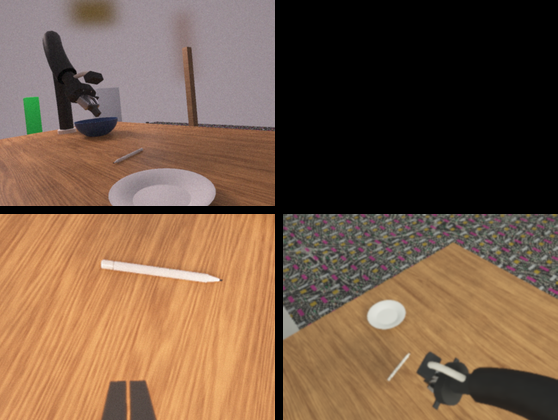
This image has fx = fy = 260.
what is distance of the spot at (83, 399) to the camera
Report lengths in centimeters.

19.0

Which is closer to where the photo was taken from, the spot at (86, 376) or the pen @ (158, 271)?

spot at (86, 376)

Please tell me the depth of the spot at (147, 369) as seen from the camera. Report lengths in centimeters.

20.6

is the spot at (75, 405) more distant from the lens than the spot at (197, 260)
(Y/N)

N.

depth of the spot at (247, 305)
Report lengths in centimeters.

24.7

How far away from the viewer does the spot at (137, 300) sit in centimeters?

23.1

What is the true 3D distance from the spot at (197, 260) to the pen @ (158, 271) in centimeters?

4.8

